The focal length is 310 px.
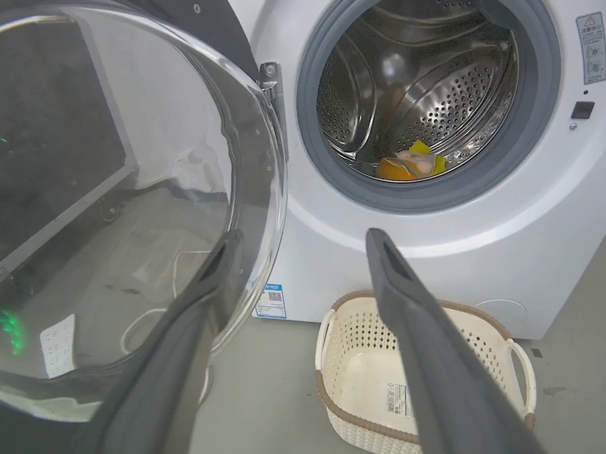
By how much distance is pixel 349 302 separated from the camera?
1.900ft

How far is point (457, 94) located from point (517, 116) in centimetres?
33.7

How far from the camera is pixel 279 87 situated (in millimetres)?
425

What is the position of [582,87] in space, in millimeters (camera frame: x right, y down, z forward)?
(352, -175, 361)

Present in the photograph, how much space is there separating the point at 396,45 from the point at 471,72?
7.22 inches

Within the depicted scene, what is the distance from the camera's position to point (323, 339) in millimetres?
493

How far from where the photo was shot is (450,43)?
666 millimetres

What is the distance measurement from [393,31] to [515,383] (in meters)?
0.72

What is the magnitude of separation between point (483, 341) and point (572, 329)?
0.30m

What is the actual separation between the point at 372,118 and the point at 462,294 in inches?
19.22

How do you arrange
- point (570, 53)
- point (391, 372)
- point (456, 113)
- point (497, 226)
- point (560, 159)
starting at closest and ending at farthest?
point (570, 53), point (560, 159), point (497, 226), point (391, 372), point (456, 113)

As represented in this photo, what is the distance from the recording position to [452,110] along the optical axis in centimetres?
72.8

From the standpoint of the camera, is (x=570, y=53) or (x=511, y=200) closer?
(x=570, y=53)

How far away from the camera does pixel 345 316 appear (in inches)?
23.20

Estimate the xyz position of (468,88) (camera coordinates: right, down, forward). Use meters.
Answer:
(0.386, -0.323, 0.696)

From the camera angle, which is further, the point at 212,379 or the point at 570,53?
the point at 212,379

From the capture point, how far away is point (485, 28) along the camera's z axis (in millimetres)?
617

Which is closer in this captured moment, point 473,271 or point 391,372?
point 473,271

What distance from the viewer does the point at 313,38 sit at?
38.9cm

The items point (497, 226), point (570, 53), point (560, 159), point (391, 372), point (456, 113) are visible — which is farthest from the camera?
point (456, 113)

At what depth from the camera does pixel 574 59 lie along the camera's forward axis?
346mm

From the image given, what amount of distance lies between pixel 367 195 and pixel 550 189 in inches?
10.62

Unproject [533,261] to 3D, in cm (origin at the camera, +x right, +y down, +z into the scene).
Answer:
(38.3, 5.8, 49.9)
